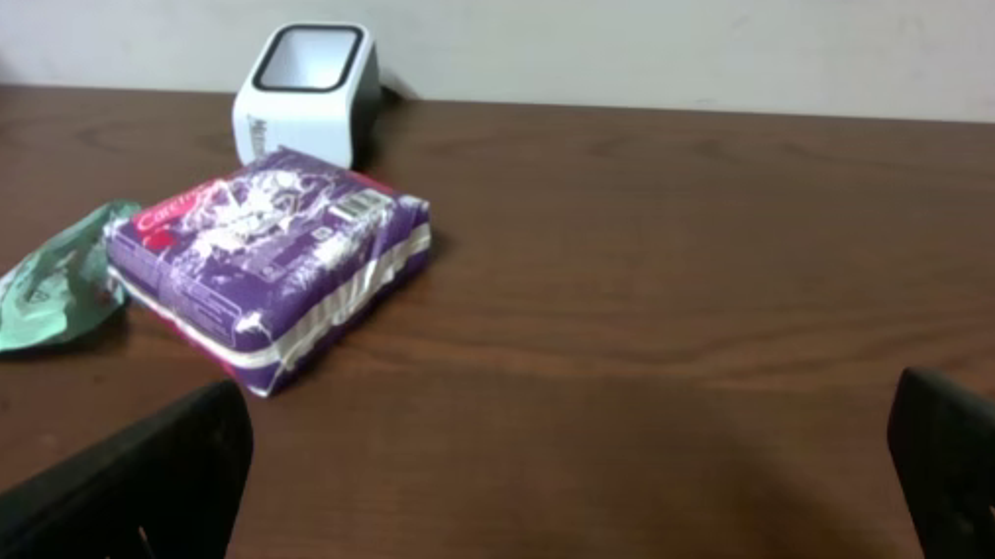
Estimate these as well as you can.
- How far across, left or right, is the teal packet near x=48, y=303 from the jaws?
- Left 246 millimeters
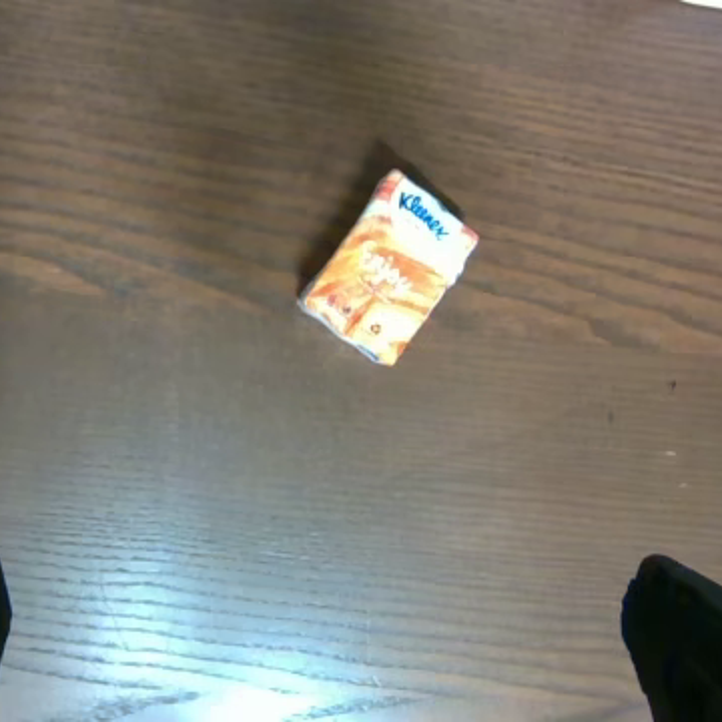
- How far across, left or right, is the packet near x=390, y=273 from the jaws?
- Right 34 millimeters
